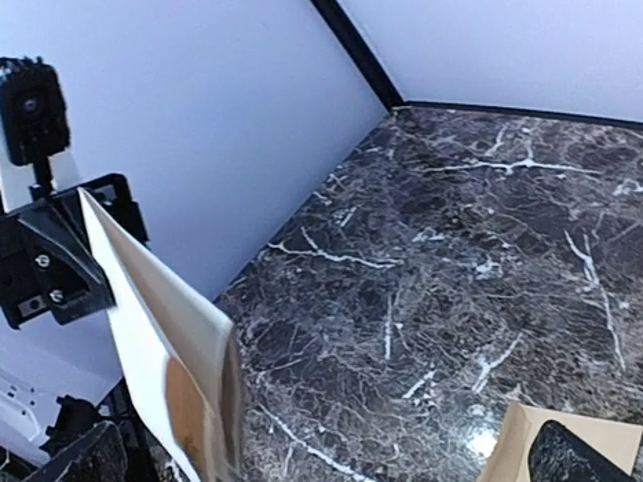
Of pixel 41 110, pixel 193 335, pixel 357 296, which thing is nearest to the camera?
pixel 193 335

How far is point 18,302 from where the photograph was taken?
9.11 inches

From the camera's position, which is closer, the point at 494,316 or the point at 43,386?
the point at 494,316

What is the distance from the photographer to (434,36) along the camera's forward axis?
66.5cm

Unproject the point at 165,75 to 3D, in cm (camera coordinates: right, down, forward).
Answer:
(-24.5, -25.7, 68.0)

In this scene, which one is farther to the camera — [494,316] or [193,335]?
[494,316]

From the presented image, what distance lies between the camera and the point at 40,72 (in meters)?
0.202

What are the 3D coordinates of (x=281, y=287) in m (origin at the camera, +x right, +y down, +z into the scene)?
(-0.058, 0.067, 0.687)

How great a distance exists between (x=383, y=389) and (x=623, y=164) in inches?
14.13

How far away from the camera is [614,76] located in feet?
1.524

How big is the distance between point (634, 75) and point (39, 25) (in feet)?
2.627

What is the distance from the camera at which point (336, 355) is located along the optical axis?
0.532 m

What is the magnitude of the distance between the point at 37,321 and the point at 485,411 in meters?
0.675

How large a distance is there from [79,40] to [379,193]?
20.20 inches

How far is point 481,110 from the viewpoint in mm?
690

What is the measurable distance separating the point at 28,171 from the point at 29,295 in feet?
0.232

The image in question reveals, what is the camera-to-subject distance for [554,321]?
39.4 centimetres

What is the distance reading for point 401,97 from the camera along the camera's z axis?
87.9 centimetres

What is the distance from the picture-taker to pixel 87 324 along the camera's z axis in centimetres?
72.0

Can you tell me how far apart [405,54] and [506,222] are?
1.297ft

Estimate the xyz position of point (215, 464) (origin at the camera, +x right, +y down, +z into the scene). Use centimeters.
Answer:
(-4.3, 9.2, 17.6)

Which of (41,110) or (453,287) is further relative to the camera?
(453,287)

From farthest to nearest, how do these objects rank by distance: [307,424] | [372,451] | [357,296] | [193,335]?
[357,296], [307,424], [372,451], [193,335]
